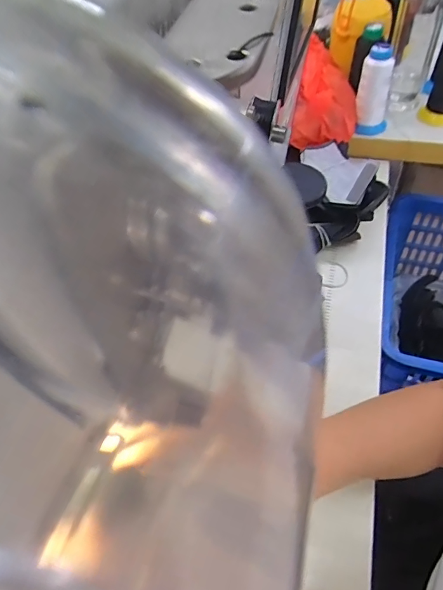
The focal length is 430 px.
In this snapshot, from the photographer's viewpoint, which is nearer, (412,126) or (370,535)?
(370,535)

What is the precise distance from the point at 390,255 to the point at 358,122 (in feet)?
1.353

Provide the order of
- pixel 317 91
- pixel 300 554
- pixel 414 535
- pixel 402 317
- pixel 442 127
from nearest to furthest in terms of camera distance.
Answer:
pixel 300 554, pixel 414 535, pixel 317 91, pixel 442 127, pixel 402 317

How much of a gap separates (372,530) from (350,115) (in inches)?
22.63

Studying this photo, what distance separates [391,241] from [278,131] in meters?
0.897

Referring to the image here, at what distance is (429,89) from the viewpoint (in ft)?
2.472

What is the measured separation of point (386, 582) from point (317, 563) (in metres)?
0.106

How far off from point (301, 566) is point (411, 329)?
2.063 feet

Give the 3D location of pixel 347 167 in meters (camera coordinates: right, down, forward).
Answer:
(0.185, -0.188, 0.635)

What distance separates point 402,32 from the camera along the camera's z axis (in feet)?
2.326

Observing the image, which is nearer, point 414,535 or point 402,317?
point 414,535

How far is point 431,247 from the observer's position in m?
0.963

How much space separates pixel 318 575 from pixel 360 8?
80.3 centimetres

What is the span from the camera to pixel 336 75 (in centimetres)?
69.5

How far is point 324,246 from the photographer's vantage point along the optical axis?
22.82 inches

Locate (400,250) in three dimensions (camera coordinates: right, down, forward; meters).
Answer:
(0.411, -0.103, 0.995)

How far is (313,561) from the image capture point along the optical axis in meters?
0.372

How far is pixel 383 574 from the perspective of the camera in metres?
0.425

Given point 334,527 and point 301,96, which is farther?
point 301,96

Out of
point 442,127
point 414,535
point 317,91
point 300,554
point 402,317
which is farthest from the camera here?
point 402,317

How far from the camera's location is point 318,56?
68.9 centimetres

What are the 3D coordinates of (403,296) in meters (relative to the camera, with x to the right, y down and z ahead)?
(0.387, 0.003, 0.917)

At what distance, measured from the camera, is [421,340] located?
832 millimetres
